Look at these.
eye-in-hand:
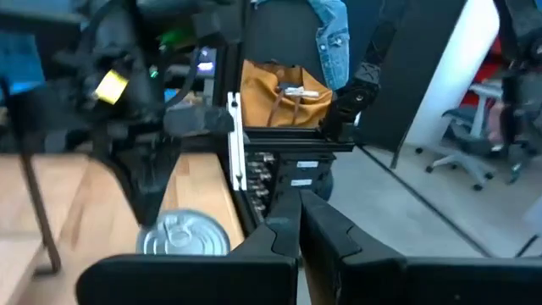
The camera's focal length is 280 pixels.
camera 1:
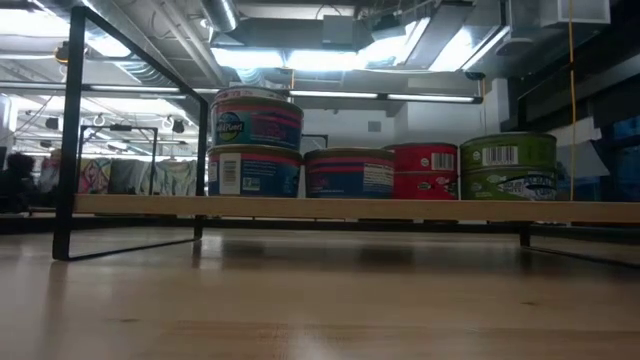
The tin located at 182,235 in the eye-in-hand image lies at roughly 26.0cm from the camera.
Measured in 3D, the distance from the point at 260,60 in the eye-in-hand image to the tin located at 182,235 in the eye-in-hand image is 100.8cm.
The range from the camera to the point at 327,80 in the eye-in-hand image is 119.3cm.
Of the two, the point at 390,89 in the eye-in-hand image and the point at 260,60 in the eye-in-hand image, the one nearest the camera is the point at 260,60 in the eye-in-hand image.
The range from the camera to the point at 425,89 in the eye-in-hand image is 219.6cm.
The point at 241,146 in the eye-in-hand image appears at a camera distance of 42.7cm.
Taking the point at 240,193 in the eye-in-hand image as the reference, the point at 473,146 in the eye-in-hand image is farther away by 188.5cm.
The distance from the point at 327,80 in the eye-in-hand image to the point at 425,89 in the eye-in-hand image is 142.7cm.
